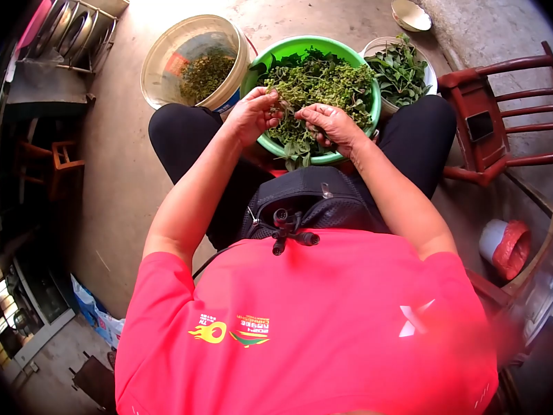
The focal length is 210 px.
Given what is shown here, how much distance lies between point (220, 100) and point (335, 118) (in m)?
0.287

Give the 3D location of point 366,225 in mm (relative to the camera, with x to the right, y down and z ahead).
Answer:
(122, 25, 271)

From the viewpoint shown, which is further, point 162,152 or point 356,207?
point 162,152

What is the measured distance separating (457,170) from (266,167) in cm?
72.7

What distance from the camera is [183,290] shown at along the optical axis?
0.213 metres

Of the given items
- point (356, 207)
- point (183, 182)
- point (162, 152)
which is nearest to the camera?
point (356, 207)

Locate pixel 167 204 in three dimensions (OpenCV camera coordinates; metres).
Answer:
(-0.169, -0.006, 0.297)

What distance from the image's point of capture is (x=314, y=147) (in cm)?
50.8

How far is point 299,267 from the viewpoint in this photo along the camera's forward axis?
8.28 inches

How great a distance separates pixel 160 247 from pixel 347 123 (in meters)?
0.362

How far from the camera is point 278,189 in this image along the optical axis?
313 millimetres

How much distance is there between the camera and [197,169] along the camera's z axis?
0.320m

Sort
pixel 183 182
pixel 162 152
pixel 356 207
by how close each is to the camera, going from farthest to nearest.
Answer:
1. pixel 162 152
2. pixel 183 182
3. pixel 356 207

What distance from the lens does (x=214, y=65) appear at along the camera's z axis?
1.937ft

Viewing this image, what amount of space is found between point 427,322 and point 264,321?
15.5cm

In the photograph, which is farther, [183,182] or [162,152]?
[162,152]

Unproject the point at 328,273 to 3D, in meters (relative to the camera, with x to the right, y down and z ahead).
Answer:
(0.051, 0.066, 0.200)

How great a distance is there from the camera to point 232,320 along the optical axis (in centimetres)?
15.7

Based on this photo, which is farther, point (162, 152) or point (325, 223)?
point (162, 152)

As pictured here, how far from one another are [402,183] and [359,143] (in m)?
0.101

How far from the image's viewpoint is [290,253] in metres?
0.227

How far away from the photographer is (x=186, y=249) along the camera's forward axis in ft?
0.963

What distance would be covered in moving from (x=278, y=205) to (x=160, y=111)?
311 mm
